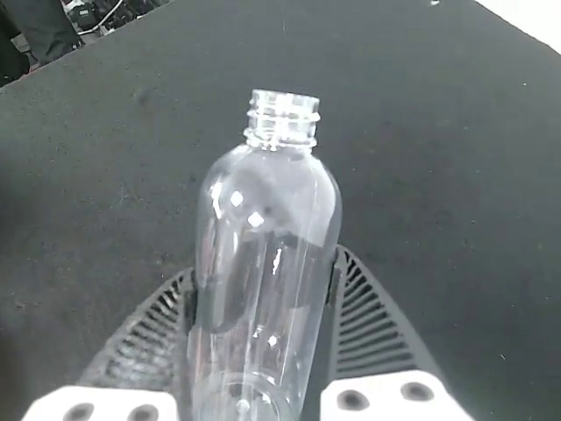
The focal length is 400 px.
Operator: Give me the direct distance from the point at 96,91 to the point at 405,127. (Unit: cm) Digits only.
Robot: 26.3
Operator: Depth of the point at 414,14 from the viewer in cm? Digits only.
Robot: 34.7
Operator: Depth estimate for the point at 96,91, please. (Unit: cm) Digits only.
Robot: 35.0
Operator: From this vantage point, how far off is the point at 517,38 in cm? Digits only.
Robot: 32.5
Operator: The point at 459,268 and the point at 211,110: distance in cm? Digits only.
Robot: 22.2
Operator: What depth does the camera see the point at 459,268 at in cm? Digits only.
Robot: 26.2
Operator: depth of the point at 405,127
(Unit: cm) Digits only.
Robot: 30.5
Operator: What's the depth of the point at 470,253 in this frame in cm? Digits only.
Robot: 26.4
